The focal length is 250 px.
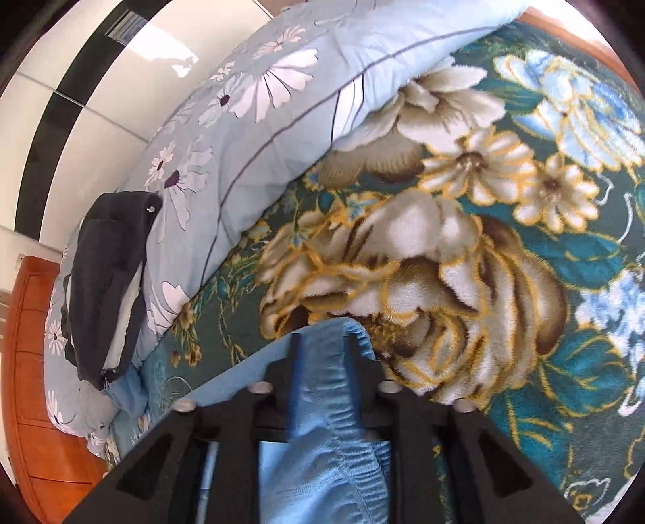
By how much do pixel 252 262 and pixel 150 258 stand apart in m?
0.171

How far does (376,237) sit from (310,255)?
0.057m

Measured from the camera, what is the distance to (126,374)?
12.34 inches

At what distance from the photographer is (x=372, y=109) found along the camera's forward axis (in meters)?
0.196

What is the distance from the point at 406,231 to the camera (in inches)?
6.58

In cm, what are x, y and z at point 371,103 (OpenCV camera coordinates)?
(4.7, -16.4, 18.9)

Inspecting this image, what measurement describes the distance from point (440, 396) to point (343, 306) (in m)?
0.092

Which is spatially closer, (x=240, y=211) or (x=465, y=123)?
(x=465, y=123)

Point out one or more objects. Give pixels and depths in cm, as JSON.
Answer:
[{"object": "big cream-and-gold flower", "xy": [422, 274], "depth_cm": 15.3}, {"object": "dark garment", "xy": [109, 283], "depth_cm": 27.4}]

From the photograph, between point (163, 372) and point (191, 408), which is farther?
point (163, 372)

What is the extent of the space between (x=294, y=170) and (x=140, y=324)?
31.6cm

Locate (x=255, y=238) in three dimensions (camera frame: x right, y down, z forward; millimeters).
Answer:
(-69, -40, 249)

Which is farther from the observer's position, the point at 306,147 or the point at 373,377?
the point at 306,147

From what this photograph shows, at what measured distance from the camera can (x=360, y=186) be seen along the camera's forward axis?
195 mm

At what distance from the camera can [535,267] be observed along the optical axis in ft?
0.368

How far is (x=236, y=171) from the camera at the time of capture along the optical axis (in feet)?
0.701

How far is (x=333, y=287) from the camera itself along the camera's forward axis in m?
0.185

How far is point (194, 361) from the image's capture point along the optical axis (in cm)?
26.1
